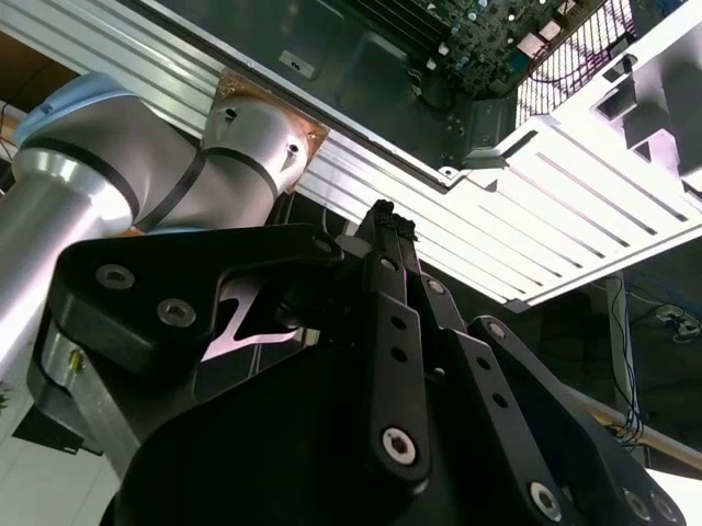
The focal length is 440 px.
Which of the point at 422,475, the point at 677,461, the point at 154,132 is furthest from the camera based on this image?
the point at 677,461

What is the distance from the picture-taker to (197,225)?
1.576 feet

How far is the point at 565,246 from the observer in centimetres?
66.6

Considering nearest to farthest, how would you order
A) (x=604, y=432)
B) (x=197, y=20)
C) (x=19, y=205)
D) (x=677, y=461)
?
1. (x=604, y=432)
2. (x=197, y=20)
3. (x=19, y=205)
4. (x=677, y=461)

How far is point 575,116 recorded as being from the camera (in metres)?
0.308

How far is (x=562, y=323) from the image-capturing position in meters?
2.254

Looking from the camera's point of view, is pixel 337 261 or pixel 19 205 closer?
pixel 337 261

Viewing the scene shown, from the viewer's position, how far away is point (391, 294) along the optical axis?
10.5 cm

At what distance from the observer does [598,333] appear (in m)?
2.077

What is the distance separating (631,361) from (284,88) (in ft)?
6.025

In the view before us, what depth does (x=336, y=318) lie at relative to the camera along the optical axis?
110 millimetres

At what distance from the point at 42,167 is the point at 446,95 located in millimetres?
397

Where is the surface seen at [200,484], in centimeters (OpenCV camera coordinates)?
(-1.9, 2.8, 5.4)

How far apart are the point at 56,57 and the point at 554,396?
773 mm

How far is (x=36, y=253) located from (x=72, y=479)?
3.896m

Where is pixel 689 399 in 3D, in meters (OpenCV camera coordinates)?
(2.108, 0.860, 2.664)

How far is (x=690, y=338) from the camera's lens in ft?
6.956

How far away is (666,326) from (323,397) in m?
2.609

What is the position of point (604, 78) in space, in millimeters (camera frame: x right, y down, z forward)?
(168, -120, 283)

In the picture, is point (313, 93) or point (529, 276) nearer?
point (313, 93)

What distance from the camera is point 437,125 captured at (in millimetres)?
433

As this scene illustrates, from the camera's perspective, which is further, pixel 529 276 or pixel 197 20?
pixel 529 276
